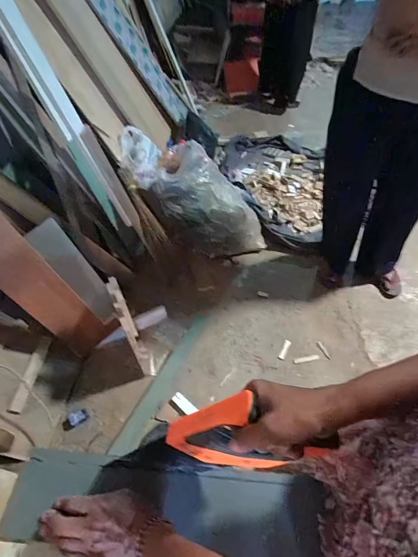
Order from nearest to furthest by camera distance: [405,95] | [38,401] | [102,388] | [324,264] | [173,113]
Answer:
[405,95]
[38,401]
[102,388]
[324,264]
[173,113]

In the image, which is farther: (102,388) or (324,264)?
(324,264)

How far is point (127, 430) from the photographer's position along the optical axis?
1189 mm

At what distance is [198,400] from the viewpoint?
122.9cm

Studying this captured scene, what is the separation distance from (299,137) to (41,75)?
6.715 ft

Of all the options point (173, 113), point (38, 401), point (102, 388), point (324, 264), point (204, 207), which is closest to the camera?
point (38, 401)

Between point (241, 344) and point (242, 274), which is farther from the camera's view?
point (242, 274)

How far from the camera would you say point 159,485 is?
15.88 inches

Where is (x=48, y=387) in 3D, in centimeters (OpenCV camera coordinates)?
(-62.6, 42.3, 122.7)

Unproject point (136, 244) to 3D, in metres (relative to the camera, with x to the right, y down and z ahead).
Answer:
(-0.371, -0.171, 1.602)

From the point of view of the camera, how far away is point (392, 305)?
1.46m

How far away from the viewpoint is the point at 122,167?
4.921 feet

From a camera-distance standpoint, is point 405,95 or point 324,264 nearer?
point 405,95

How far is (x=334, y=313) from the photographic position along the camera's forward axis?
1.45 meters

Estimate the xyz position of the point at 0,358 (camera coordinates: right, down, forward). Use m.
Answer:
(-0.777, 0.298, 1.172)

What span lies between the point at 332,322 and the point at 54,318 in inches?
45.39

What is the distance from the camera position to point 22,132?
52.94 inches

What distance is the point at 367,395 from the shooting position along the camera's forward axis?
0.929 ft

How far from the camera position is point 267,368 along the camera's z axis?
4.274 feet

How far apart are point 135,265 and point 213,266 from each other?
0.41 meters

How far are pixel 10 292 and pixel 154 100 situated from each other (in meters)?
1.66

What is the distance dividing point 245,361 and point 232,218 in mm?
708

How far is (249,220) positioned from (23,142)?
1.10 m
